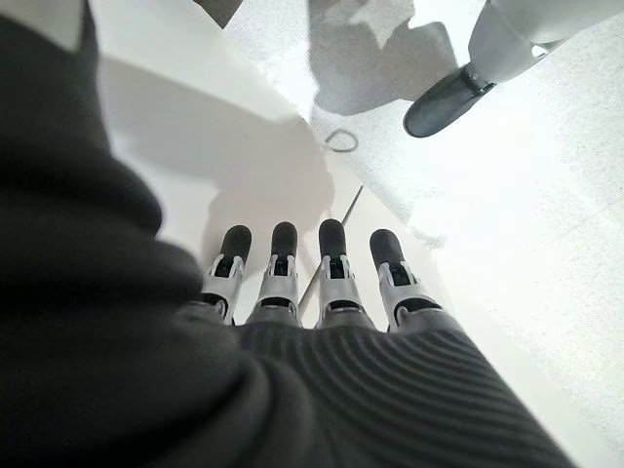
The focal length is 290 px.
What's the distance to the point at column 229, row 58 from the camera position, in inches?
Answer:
approx. 14.7 inches
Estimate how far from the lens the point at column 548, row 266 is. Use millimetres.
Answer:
approx. 476 millimetres
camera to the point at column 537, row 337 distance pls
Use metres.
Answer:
approx. 0.503 metres
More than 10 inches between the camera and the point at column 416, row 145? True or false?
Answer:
true
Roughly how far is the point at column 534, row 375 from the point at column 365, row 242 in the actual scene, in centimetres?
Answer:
approx. 39.0 centimetres
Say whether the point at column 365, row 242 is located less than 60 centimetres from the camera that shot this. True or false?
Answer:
true
